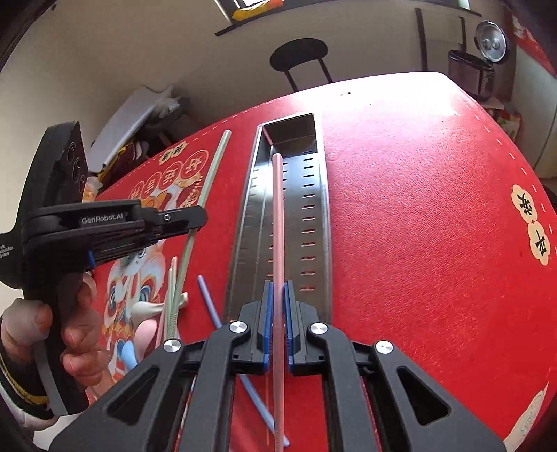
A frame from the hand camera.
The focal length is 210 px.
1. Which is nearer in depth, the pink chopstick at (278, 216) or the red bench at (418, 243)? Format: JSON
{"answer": "pink chopstick"}
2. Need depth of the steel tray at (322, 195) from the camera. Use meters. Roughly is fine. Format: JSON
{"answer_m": 0.20}
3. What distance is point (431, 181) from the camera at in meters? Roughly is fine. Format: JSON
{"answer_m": 0.20}
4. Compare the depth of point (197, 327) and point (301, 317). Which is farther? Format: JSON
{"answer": "point (197, 327)"}
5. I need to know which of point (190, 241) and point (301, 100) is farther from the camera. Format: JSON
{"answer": "point (301, 100)"}
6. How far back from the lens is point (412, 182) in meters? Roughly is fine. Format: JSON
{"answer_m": 0.21}
